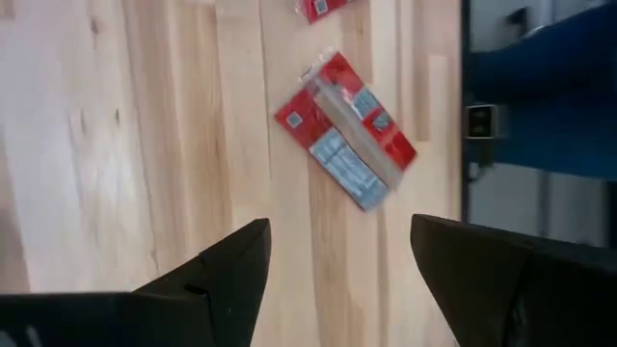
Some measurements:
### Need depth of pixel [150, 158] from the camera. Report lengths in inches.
11.8

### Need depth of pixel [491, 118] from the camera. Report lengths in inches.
18.3

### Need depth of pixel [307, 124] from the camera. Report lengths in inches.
14.1

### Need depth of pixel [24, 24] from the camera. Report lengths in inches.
10.2

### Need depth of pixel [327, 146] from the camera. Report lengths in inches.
14.5

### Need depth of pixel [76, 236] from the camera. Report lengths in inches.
10.9

